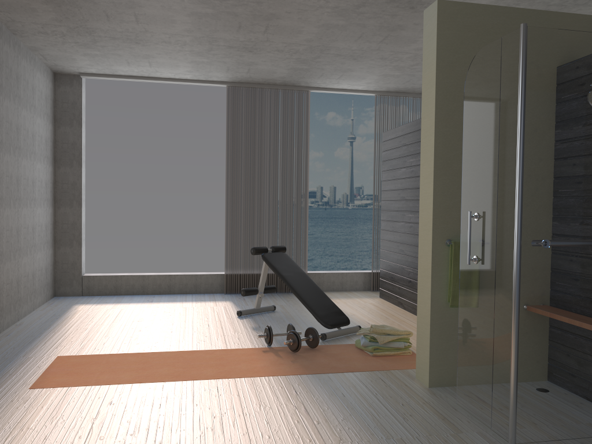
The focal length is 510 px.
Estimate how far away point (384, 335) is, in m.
4.168
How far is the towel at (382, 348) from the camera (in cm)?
422.0
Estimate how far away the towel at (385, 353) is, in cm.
421.7
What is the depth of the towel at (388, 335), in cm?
425.3
